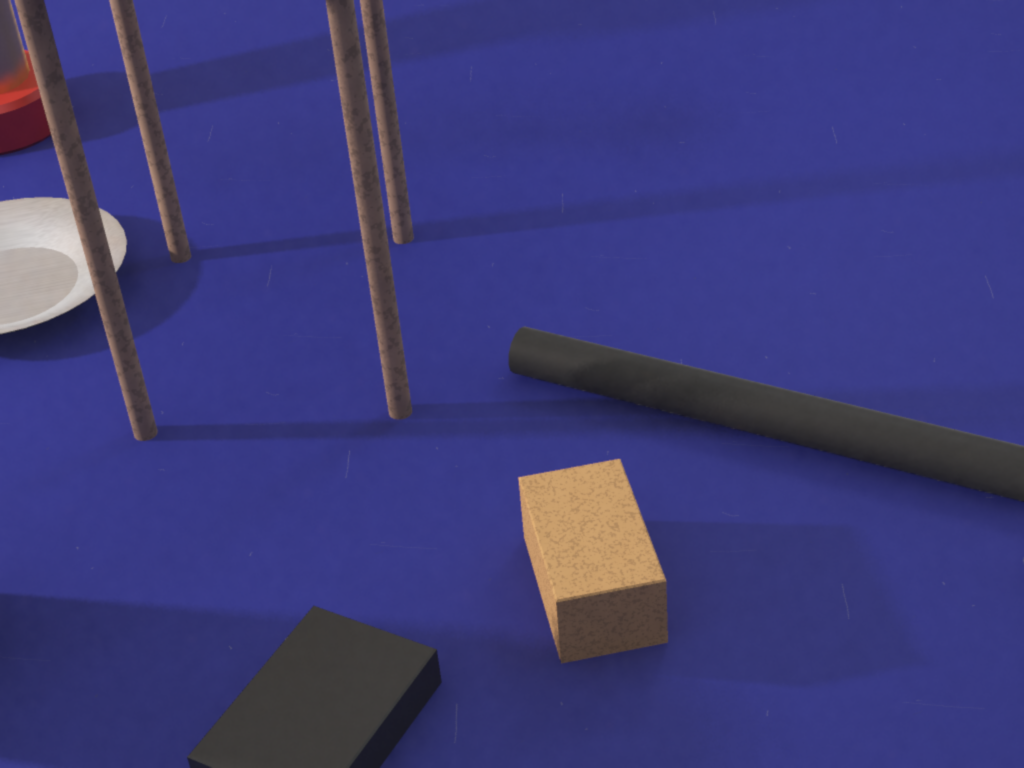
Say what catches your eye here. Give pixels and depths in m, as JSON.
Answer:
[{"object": "box", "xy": [593, 561], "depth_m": 0.727}]

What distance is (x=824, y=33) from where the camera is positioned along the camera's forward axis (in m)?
1.166

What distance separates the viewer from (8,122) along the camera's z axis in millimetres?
1103

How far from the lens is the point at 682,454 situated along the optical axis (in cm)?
83.5

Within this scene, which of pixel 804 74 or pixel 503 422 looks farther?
pixel 804 74

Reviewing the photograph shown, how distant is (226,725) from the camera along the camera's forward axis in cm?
69.2

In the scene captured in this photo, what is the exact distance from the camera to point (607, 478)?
767 millimetres

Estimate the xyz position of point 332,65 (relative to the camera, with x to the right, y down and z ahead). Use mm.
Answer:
(-124, -219, 1183)

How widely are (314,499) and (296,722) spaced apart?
0.161 metres

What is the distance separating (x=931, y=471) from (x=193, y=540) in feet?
1.139

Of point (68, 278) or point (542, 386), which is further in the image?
point (68, 278)

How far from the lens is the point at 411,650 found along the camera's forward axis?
2.351 ft

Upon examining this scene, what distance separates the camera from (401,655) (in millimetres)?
715

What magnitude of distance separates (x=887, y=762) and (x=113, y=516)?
0.383 m

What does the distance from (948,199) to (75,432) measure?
0.507m

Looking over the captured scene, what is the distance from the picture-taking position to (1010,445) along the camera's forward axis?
0.785 meters

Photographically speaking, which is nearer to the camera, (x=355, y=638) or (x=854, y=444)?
(x=355, y=638)

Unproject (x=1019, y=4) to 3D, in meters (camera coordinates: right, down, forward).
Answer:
(0.348, -0.260, 1.178)
